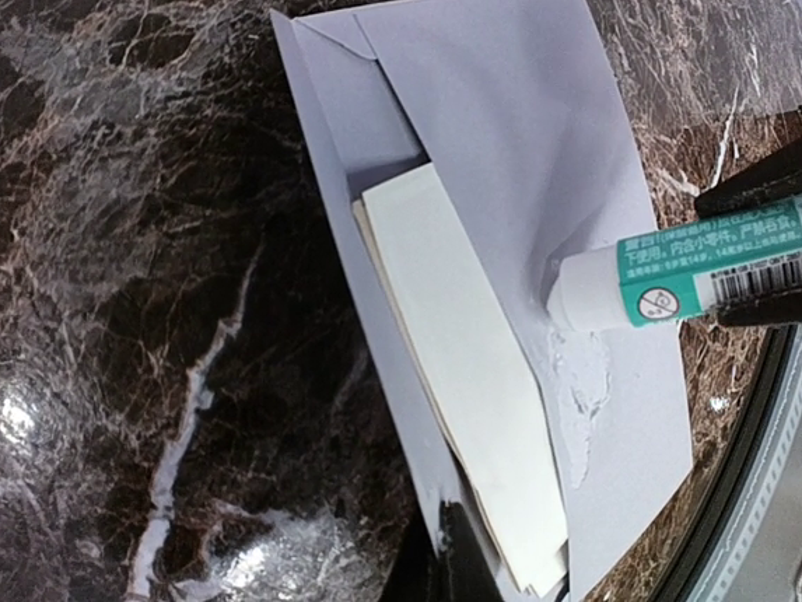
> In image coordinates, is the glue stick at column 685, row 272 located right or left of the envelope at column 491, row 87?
right
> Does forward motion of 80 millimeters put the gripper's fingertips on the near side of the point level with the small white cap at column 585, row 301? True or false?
false
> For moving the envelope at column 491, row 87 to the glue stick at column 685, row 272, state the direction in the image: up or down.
down
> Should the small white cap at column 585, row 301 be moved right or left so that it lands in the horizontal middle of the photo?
left
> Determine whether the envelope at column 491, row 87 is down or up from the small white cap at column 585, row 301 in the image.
up
